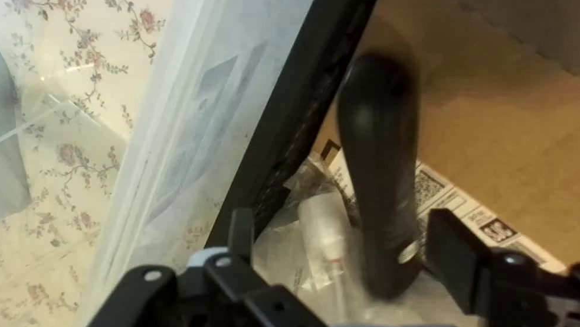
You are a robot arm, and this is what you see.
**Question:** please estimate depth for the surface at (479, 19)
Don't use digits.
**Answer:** Twenty-three centimetres.

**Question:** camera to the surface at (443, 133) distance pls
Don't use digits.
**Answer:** Twenty-six centimetres.

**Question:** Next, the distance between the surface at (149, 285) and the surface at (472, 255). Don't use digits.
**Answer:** Nine centimetres.

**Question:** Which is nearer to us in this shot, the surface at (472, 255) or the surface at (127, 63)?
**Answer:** The surface at (472, 255).

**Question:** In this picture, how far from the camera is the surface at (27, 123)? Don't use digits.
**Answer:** Sixty-seven centimetres.

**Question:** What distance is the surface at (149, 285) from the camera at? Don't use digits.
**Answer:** Eleven centimetres.

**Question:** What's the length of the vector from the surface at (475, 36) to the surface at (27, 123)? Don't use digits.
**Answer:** Sixty-eight centimetres.

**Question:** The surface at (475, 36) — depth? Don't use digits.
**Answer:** Twenty-three centimetres.

